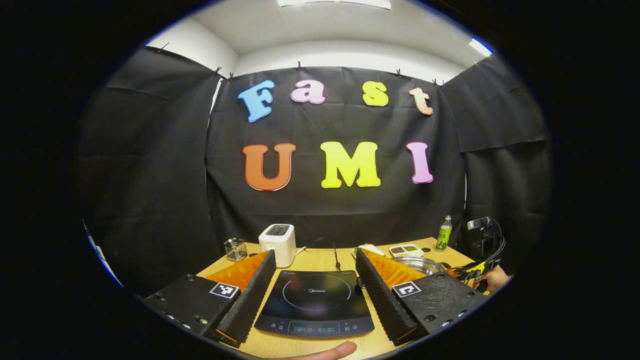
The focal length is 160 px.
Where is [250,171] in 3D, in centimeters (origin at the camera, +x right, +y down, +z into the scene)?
(-39.0, -7.2, 84.5)

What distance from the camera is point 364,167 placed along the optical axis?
0.901 meters

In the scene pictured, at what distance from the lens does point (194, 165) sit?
0.711 meters

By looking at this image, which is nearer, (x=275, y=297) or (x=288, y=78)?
(x=275, y=297)

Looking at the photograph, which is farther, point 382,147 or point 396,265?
point 382,147

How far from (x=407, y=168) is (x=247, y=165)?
0.949 meters

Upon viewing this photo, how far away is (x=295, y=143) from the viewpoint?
876 mm

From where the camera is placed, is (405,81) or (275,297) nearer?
(275,297)

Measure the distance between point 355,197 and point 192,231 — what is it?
3.163 feet

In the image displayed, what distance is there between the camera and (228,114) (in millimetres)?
843

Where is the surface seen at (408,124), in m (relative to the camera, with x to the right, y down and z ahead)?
(0.597, -0.443, 0.886)

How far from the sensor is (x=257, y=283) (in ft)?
0.271

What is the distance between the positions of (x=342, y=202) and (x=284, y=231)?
0.398 m

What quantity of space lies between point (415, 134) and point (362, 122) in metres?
0.380

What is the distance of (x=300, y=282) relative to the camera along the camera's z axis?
1.287ft

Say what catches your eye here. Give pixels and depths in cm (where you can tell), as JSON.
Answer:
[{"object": "white toaster", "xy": [278, 242], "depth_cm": 53.0}, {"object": "cooktop", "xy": [315, 302], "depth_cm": 28.3}, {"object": "pot", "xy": [422, 264]}, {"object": "wire holder", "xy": [235, 249]}]

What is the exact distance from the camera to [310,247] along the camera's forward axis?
0.841 metres

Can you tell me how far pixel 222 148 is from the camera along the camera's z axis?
0.832 metres
